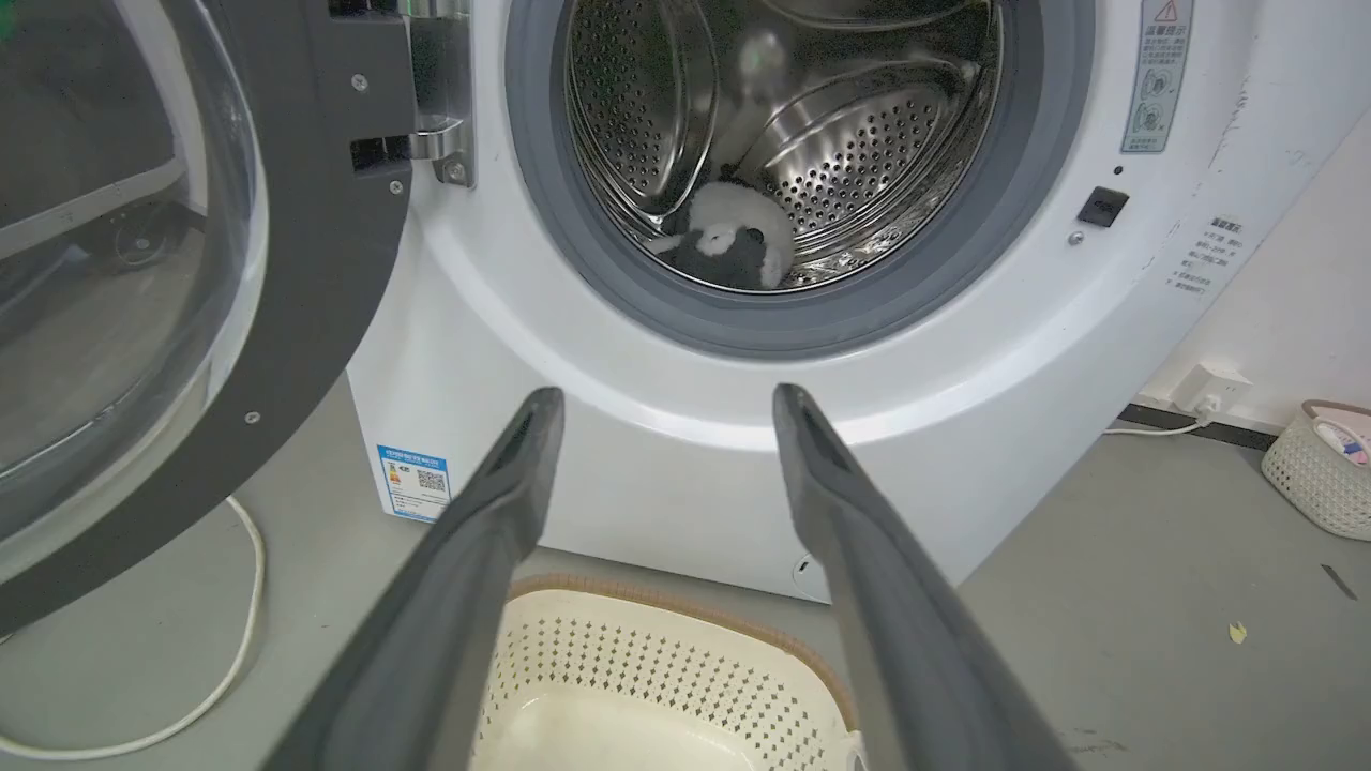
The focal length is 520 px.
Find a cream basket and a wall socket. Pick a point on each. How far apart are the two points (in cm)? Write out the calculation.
Cream basket: at (639, 683), depth ≈ 46.5 cm
Wall socket: at (1216, 381), depth ≈ 91.1 cm
Offset in the image plane ≈ 105.8 cm
Depth offset = 91.1 - 46.5 = 44.6 cm
Distance = √(offset in the image plane² + depth offset²) = √(105.8² + 44.6²) = 114.8 cm
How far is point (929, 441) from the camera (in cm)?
41.3
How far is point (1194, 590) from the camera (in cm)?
70.4
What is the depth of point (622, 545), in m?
0.55
